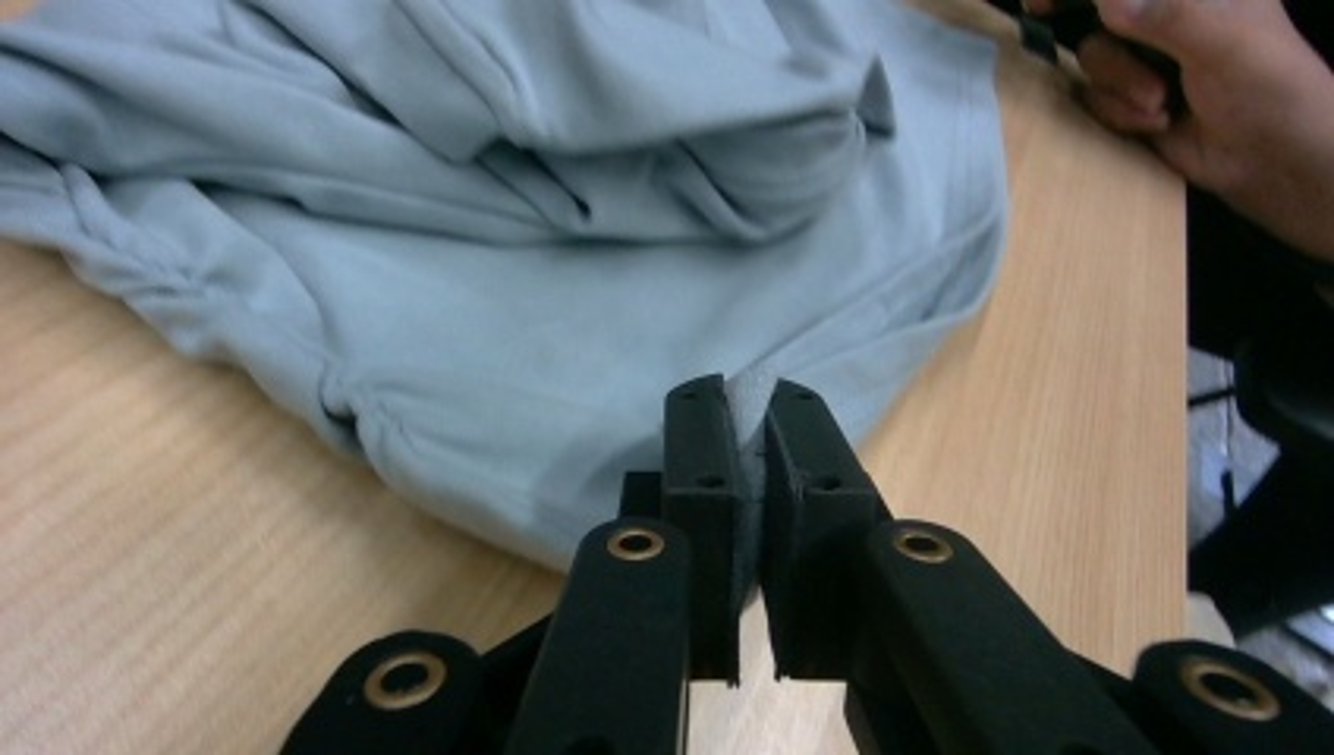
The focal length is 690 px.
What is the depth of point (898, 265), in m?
0.208
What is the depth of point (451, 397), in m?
0.132
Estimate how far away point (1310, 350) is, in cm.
32.9
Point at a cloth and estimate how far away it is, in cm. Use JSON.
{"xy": [482, 212], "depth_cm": 16.9}
